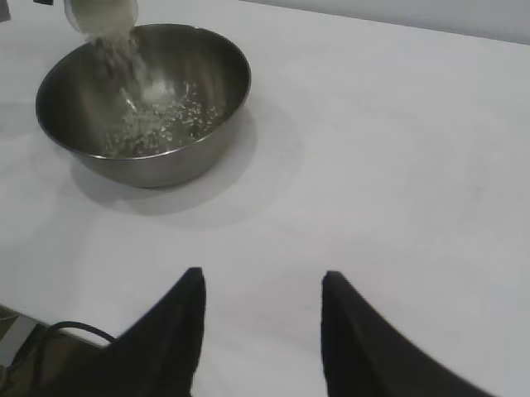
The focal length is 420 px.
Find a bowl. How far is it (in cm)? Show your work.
Pixel: (70, 113)
Edge pixels: (52, 69), (235, 130)
Apparent span = √((235 - 52)² + (130 - 69)²) = 193 px
Physical span ≈ 15.2 cm
Depth = focal length · physical span / apparent span = 420 · 15.2 / 193 = 33.1 cm
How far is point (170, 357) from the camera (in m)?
0.079
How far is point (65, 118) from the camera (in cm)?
32.5
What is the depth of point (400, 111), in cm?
38.6
